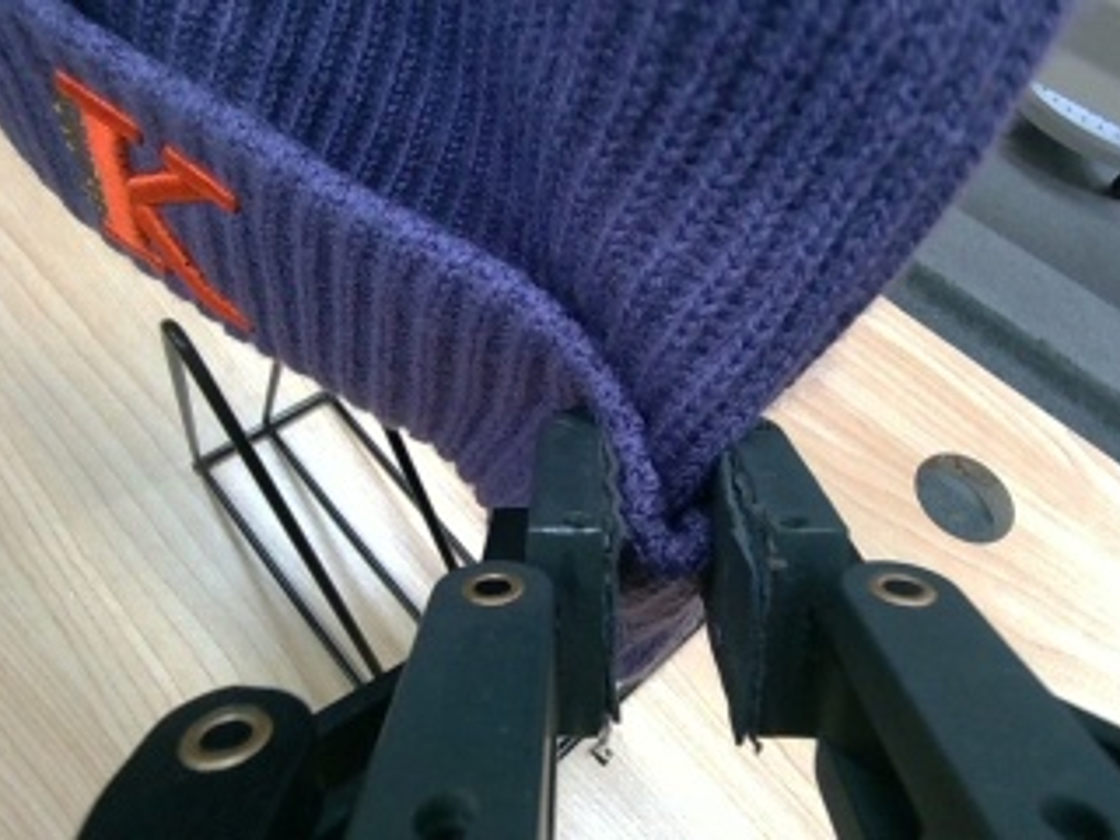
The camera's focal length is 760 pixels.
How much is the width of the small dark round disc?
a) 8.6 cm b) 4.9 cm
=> b
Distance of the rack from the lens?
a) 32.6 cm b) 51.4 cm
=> a
